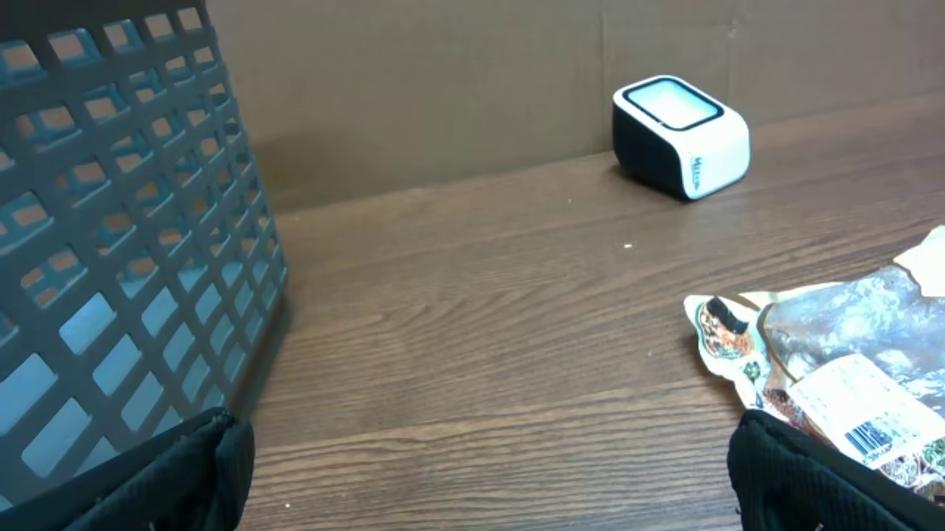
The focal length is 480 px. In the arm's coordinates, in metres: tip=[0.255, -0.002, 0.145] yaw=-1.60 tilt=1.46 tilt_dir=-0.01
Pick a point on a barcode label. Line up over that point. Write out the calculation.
Barcode label: pixel (874, 421)
Spot straight below the gripper: below the image
Error right in the image ≈ 0.164 m
Error up in the image ≈ 0.083 m
Image right, in the arm's axes = (cos(yaw), sin(yaw)) = (cos(-1.60), sin(-1.60)) = (-0.029, -1.000)
Image up, in the arm's axes = (-sin(yaw), cos(yaw)) = (1.000, -0.029)
Move = error right × image right + error up × image up = 0.164 × (-0.029, -1.000) + 0.083 × (1.000, -0.029) = (0.078, -0.166) m
Target = tip + move = (0.255, -0.002) + (0.078, -0.166) = (0.333, -0.168) m
Distance to move = √(0.078² + (-0.166)²) = 0.183 m
Lined up before moving (within 0.02 m)? 0.183 ≥ 0.02, so no
